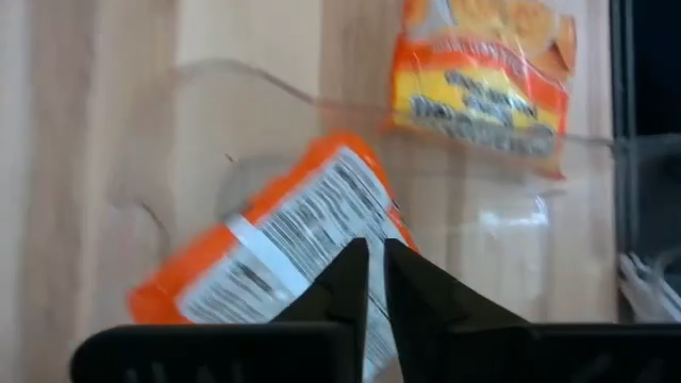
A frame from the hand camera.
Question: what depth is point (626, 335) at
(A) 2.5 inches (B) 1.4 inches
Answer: (B) 1.4 inches

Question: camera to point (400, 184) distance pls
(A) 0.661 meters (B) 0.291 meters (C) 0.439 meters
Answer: (B) 0.291 meters

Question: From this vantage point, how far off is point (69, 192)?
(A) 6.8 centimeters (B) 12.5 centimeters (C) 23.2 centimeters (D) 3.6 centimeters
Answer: (C) 23.2 centimeters

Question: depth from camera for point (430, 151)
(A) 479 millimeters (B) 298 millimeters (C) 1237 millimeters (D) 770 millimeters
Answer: (B) 298 millimeters

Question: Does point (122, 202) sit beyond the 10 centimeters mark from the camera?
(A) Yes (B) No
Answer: (A) Yes

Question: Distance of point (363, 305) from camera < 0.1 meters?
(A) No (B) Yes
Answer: (B) Yes

